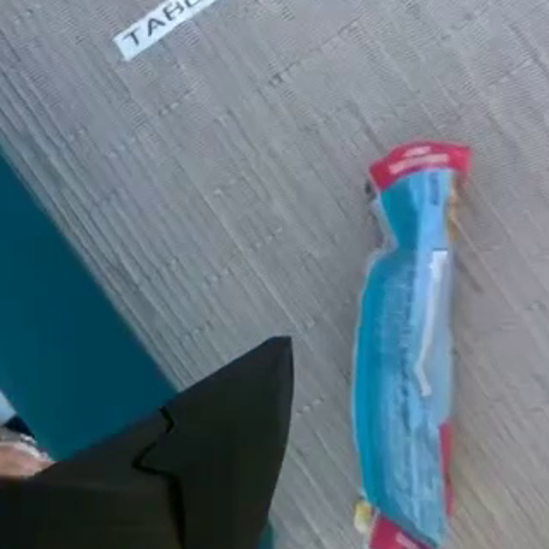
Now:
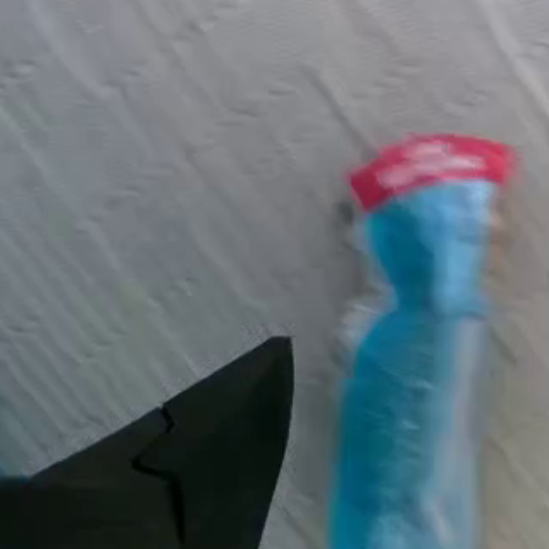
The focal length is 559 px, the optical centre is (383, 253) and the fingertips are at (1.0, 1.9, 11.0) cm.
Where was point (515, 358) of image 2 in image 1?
[480, 288]
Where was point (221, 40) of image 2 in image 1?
[293, 85]
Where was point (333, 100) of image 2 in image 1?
[364, 121]
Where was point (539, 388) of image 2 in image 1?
[497, 308]
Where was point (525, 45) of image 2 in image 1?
[487, 82]
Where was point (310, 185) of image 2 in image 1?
[347, 174]
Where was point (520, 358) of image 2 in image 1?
[484, 288]
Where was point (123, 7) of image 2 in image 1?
[234, 66]
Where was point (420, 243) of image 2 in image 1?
[410, 207]
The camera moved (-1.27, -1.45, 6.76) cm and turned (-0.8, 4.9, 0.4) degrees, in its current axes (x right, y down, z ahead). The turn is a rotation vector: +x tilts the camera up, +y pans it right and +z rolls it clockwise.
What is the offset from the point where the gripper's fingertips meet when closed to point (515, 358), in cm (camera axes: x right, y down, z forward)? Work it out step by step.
Same point in image 1: (480, 288)
Lens distortion: small
Corrected for the turn = (480, 288) rotated by (0.8, -4.9, -0.4) degrees = (432, 279)
Shift in x = 432 − 515 = -83 px
Pixels from centre = 432 − 383 = 49 px
Depth = (focal length × move right − pixels from centre × move ahead) / shift = (559 × (-1.27) − 49 × 6.76) / (-83) = (-709.93 − 331.24) / (-83) = -1041.17 / (-83) = 12.5 cm
Right of the camera = (x − centre x) × depth / focal length = (515 − 383) × 12.5 / 559 = 3.0 cm
Down from the camera = (y − centre y) × depth / focal length = (358 − 253) × 12.5 / 559 = 2.3 cm
Offset = (right, down, depth) − fingertips = (3.0, 2.3, 12.5) − (1.0, 1.9, 11.0) = (2.0, 0.4, 1.5) cm
Between the fingers? maybe
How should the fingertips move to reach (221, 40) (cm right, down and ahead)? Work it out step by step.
Same point in image 1: (293, 85)
Lens distortion: small
Corrected for the turn = (293, 85) rotated by (0.8, -4.9, -0.4) degrees = (241, 74)
Shift in y = 74 − 40 = 34 px
Pixels from centre = 74 − 253 = -179 px
Depth = (focal length × move down − pixels from centre × move ahead) / shift = (559 × (-1.45) − (-179) × 6.76) / 34 = (-810.55 − (-1210.04)) / 34 = 399.49 / 34 = 11.7 cm
Right of the camera = (x − centre x) × depth / focal length = (221 − 383) × 11.7 / 559 = -3.4 cm
Down from the camera = (y − centre y) × depth / focal length = (40 − 253) × 11.7 / 559 = -4.5 cm
Offset = (right, down, depth) − fingertips = (-3.4, -4.5, 11.7) − (1.0, 1.9, 11.0) = (-4.4, -6.4, 0.7) cm
Between the fingers? no
